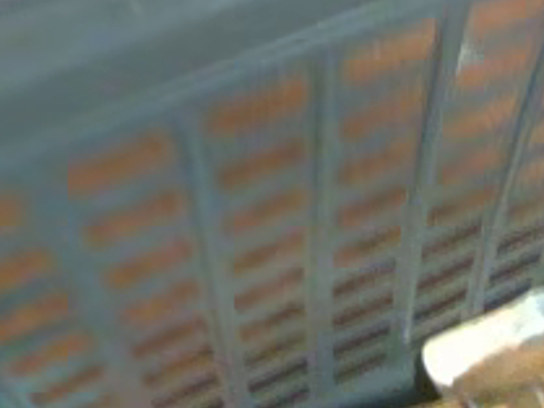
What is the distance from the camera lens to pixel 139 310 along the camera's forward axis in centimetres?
24.2

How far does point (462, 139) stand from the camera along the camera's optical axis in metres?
0.25

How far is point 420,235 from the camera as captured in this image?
0.29 m

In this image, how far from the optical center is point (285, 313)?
28.7 centimetres

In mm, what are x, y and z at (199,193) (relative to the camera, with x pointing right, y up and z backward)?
(-19, 3, -213)

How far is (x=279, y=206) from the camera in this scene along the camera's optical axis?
23.5 centimetres

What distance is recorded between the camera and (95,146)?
0.598 ft

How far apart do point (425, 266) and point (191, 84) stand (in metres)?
0.16

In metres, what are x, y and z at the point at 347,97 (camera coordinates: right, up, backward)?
(0.018, 0.026, -0.210)

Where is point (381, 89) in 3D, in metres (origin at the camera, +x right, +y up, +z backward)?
(0.027, 0.029, -0.214)

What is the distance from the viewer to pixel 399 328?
34.0cm

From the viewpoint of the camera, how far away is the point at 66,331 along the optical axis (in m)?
0.23

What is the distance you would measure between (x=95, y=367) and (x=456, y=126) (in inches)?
5.10

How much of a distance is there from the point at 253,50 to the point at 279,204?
2.45 inches

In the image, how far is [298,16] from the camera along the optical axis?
0.18 meters

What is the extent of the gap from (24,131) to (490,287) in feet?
0.77

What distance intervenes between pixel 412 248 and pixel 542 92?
2.81 inches
